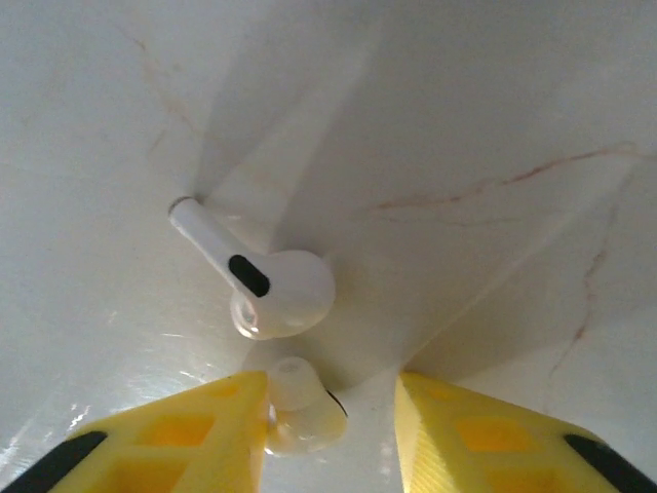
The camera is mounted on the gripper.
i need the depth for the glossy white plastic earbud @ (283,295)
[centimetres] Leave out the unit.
6.5

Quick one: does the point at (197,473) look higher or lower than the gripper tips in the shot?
lower

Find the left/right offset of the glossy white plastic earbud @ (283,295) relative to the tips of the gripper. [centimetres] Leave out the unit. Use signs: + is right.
-0.8

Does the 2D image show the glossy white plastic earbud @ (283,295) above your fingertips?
yes

